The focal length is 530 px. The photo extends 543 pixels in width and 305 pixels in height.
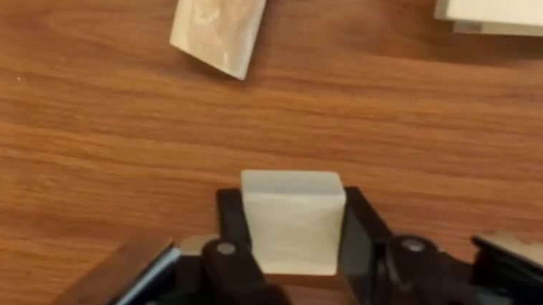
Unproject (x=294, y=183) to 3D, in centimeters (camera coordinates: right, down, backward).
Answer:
(0.7, 1.0, -17.0)

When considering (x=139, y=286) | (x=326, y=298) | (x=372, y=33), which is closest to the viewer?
(x=139, y=286)

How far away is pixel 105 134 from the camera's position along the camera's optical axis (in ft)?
0.76

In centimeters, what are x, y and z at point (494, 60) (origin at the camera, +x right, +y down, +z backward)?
(8.8, -3.7, -22.6)

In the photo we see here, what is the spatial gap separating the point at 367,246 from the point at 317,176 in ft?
0.13

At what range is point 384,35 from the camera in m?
0.22

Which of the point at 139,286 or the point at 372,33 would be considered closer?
the point at 139,286

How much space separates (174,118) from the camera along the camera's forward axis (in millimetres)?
230

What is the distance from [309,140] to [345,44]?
1.66 inches

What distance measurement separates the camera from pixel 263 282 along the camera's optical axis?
0.11m

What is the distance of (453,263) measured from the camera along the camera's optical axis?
135 millimetres

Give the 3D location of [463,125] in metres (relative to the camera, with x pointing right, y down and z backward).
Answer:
(0.078, -0.011, -0.231)

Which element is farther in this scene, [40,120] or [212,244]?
[40,120]

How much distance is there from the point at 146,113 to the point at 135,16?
4.1cm

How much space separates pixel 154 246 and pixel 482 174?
0.534ft

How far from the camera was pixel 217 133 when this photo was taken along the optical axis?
0.23m

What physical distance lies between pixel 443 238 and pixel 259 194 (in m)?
0.11

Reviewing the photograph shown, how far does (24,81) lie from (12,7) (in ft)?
0.10

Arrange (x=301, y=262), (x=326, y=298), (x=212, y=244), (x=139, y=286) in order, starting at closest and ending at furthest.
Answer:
1. (x=139, y=286)
2. (x=212, y=244)
3. (x=301, y=262)
4. (x=326, y=298)

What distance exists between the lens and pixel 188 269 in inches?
4.85

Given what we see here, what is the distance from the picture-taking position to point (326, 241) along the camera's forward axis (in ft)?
0.55

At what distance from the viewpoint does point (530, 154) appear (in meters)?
0.23
